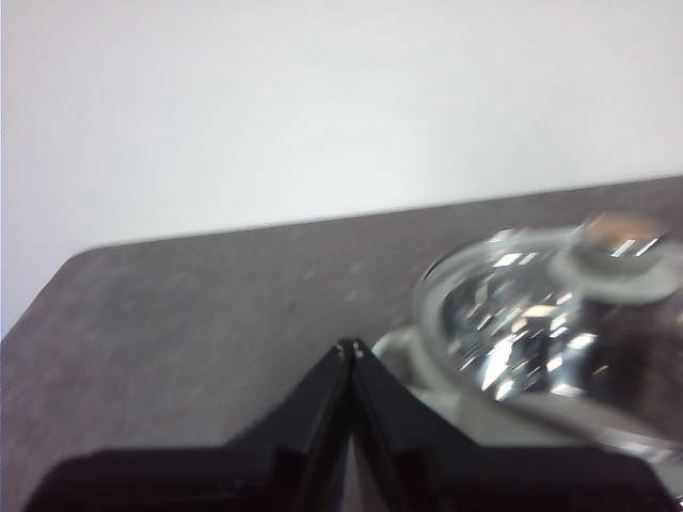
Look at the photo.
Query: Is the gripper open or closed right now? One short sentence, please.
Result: The gripper looks closed, with its dark fingertips meeting.
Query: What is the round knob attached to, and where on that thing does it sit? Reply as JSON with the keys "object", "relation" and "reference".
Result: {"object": "round knob", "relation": "on top of", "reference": "clear lid"}
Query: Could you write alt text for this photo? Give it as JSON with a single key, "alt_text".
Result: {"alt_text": "A dark gripper in front of a pot with a shiny see-through lid, on a dark speckled surface with a plain pale wall behind."}
Query: I want to know how far the spot at (x=658, y=260) is from the lid @ (x=544, y=320). Write numbers in words.
Result: fifteen centimetres
Query: In three-dimensional space, how far apart are the spot at (x=328, y=276) and the spot at (x=66, y=350)? Write numbers in words.
Result: thirty-one centimetres
